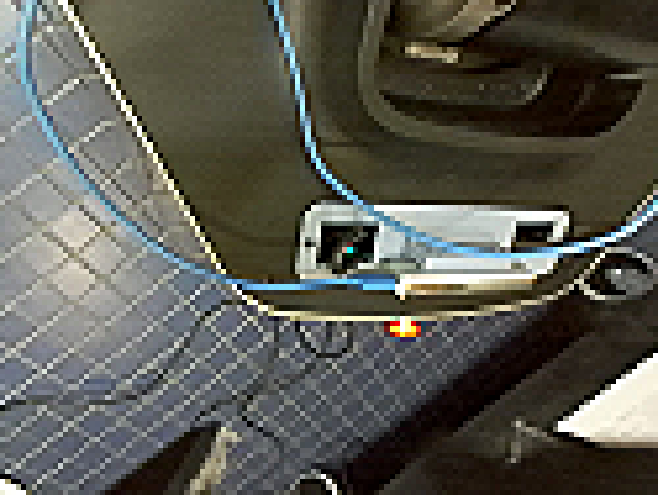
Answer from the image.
### Is the point at column 13, row 218 at less than 80 centimetres from the camera? (Y/N)
Y

### Straight-line distance, the point at column 13, row 218 to the point at column 381, row 297? Round it.
45 centimetres

### The point at column 397, row 392 — depth? Round it.
97 centimetres

### Which of these two is further from the camera: the point at column 634, row 381, the point at column 381, row 297?
the point at column 634, row 381

### What's the depth of the point at column 271, row 292 in this frame? Round it.
29 centimetres

### The point at column 618, row 181 or the point at column 118, row 408: which one is farther away from the camera?
the point at column 118, row 408

